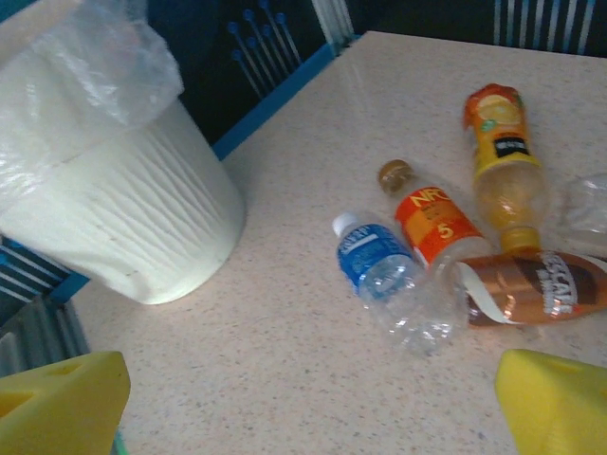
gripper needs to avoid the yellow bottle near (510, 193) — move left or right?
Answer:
left
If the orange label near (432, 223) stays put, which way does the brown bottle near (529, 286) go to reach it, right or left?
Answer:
left
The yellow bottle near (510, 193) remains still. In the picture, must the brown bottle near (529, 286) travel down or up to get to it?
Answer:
up
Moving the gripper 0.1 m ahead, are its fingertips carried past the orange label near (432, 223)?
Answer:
No.
